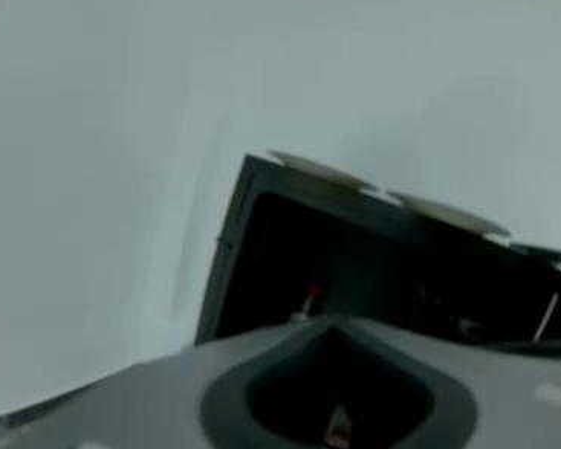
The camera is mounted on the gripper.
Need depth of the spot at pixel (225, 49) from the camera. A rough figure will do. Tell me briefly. 67cm from the camera.
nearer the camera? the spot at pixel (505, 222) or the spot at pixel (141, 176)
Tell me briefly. That would be the spot at pixel (505, 222).
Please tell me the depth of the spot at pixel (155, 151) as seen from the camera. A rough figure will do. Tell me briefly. Roughly 70cm from the viewpoint.
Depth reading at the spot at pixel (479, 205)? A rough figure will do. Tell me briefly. The depth is 42cm.
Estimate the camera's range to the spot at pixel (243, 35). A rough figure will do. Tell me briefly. Roughly 65cm from the viewpoint.
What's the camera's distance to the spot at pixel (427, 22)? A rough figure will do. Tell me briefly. Around 42cm.
